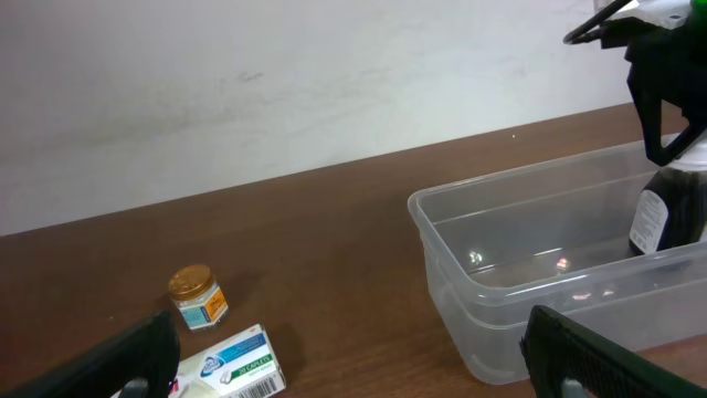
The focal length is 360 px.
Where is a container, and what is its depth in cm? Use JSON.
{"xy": [524, 227], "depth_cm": 33.5}
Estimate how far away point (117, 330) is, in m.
0.351
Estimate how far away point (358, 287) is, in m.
0.354
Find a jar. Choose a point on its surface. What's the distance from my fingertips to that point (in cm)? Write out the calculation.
Where the fingertips would meet: at (351, 327), depth ≈ 9.5 cm
Jar: at (194, 291), depth ≈ 31.3 cm
Forward = object depth - fingertip depth = 31.3 - 9.5 = 21.8 cm
Right of the fingertips ≈ -14.0 cm
Down from the fingertips ≈ 4.6 cm
Total distance = √(forward² + right² + down²) = √(21.8² + (-14.0)² + 4.6²) = 26.3 cm
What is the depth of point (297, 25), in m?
0.517
